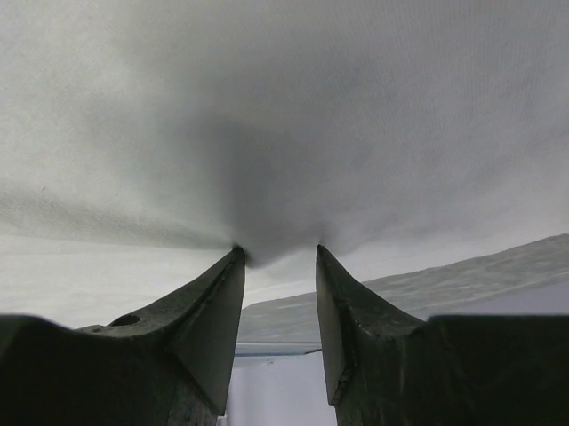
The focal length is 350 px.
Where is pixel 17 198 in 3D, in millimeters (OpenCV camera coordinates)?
(-79, -4, 99)

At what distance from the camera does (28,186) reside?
9.5 cm

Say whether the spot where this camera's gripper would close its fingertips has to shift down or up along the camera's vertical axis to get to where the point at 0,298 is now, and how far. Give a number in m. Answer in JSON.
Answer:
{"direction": "down", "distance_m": 0.025}

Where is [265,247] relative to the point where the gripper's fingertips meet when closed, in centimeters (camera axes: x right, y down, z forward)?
(-0.6, -0.3, 0.0)

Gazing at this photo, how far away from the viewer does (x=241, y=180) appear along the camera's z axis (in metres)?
0.104

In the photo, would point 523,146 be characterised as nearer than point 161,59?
No

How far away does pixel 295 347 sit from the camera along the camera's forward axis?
1.503ft

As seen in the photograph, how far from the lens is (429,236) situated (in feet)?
0.532

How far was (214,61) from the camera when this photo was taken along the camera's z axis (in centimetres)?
6.8

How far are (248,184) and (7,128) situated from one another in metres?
0.059

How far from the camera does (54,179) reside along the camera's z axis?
94mm

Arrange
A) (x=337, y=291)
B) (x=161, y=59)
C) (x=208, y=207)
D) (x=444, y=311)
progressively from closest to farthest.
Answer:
(x=161, y=59)
(x=337, y=291)
(x=208, y=207)
(x=444, y=311)

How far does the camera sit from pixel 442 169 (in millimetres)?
112

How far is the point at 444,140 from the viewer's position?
99mm

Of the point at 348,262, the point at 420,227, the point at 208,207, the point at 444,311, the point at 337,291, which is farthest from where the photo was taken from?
the point at 444,311

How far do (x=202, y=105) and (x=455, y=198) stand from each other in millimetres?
100

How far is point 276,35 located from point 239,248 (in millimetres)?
93

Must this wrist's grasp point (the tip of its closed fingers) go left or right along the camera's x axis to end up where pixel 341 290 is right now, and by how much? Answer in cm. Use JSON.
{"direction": "right", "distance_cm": 1.9}

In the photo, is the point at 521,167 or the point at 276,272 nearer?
the point at 521,167

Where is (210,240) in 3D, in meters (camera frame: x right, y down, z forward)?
(-0.032, 0.012, 0.138)

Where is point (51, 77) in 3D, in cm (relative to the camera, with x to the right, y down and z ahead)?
(-4.6, -2.6, 6.7)

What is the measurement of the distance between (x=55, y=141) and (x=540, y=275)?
0.295m

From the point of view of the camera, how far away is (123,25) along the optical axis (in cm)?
6.0

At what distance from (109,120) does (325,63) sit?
49mm

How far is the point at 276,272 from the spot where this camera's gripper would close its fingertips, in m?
0.031

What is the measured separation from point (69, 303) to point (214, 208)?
0.132 metres

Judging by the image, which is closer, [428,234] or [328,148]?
[328,148]
